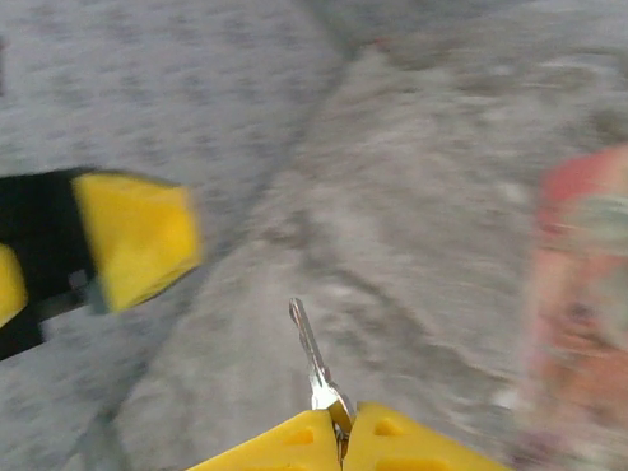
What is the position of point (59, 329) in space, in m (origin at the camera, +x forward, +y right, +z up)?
(0.726, -0.367, -0.136)

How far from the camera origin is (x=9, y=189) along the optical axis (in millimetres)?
198

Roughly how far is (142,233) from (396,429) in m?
0.139

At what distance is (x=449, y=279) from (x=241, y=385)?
26.2 cm

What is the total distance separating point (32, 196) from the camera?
205 mm

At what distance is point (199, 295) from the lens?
0.746m

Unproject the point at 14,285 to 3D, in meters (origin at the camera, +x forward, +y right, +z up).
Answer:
(0.122, -0.072, -0.012)

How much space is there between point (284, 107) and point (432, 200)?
441 mm

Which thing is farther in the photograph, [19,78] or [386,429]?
[19,78]

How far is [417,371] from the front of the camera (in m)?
0.383

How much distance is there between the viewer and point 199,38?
2.505 feet

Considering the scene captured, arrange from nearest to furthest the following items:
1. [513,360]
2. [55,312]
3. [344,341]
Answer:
[55,312]
[513,360]
[344,341]

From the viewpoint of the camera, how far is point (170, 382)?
0.660 meters

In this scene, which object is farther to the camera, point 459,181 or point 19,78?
point 19,78

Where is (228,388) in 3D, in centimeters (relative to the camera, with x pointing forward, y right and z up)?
(55.3, -9.4, -17.1)

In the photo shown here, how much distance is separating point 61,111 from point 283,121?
334 millimetres

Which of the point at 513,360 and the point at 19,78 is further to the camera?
the point at 19,78

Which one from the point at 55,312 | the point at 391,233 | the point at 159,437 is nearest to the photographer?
the point at 55,312

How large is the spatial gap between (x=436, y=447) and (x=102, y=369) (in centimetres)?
79.1

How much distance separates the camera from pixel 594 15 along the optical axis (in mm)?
465

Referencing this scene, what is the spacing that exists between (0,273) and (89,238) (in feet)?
0.290

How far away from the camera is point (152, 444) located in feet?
1.974

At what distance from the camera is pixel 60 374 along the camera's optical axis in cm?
73.7
